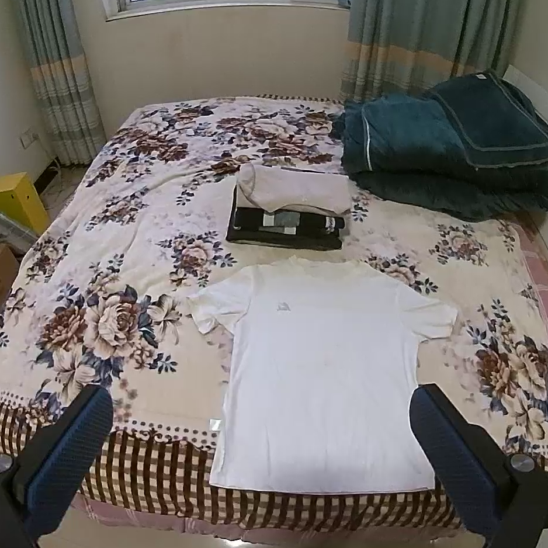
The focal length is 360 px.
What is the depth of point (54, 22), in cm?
139.8
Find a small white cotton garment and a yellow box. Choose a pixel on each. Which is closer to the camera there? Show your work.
Small white cotton garment: pixel (269, 188), depth ≈ 92.8 cm
Yellow box: pixel (12, 193), depth ≈ 151.9 cm
Compare the depths: 92.8 < 151.9
Closer: small white cotton garment
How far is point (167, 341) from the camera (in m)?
0.838
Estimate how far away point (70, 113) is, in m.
1.881
